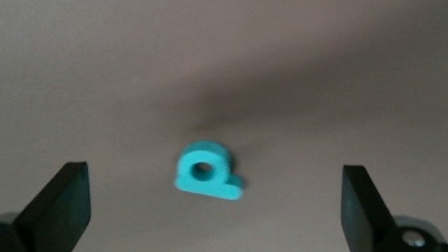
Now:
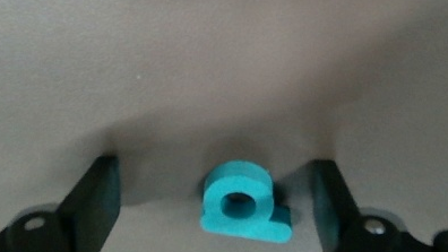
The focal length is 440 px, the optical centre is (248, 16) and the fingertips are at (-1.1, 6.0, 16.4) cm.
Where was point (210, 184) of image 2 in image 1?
[183, 156]
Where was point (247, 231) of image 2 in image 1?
[208, 190]
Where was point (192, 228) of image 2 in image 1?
[167, 187]
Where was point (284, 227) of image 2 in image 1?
[237, 189]
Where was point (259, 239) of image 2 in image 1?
[217, 196]
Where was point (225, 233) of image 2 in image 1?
[191, 191]
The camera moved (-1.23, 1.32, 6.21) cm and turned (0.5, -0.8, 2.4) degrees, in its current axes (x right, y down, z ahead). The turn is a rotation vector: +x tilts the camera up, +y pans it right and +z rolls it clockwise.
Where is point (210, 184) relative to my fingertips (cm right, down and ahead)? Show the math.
In image 1: (183, 156)
Lens distortion: small
With the camera's turn undone = (183, 156) rotated by (-0.5, 0.8, -2.4) degrees = (195, 162)
Disparity in y = 162 − 184 = -22 px
Pixels from centre = 162 − 16 = 146 px
Depth = (focal length × move down − pixels from centre × move ahead) / disparity = (440 × 1.32 − 146 × 6.21) / (-22) = (580.8 − 906.66) / (-22) = -325.86 / (-22) = 14.8 cm
Right of the camera = (x − centre x) × depth / focal length = (210 − 248) × 14.8 / 440 = -1.3 cm
Down from the camera = (y − centre y) × depth / focal length = (184 − 16) × 14.8 / 440 = 5.7 cm
From the fingertips = (right, down, depth) − fingertips = (-1.3, 5.7, 14.8) − (-1.1, 6.0, 16.4) = (-0.2, -0.3, -1.6) cm
Would the fingertips close on that exact spot? yes
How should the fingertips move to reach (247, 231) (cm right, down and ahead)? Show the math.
In image 1: (208, 190)
Lens distortion: small
With the camera's turn undone = (208, 190) rotated by (-0.5, 0.8, -2.4) degrees = (221, 196)
Disparity in y = 196 − 231 = -35 px
Pixels from centre = 196 − 16 = 180 px
Depth = (focal length × move down − pixels from centre × move ahead) / disparity = (440 × 1.32 − 180 × 6.21) / (-35) = (580.8 − 1117.8) / (-35) = -537 / (-35) = 15.3 cm
Right of the camera = (x − centre x) × depth / focal length = (247 − 248) × 15.3 / 440 = 0.0 cm
Down from the camera = (y − centre y) × depth / focal length = (231 − 16) × 15.3 / 440 = 7.5 cm
From the fingertips = (right, down, depth) − fingertips = (0.0, 7.5, 15.3) − (-1.1, 6.0, 16.4) = (1.1, 1.5, -1.1) cm
Would the fingertips close on that exact spot? maybe
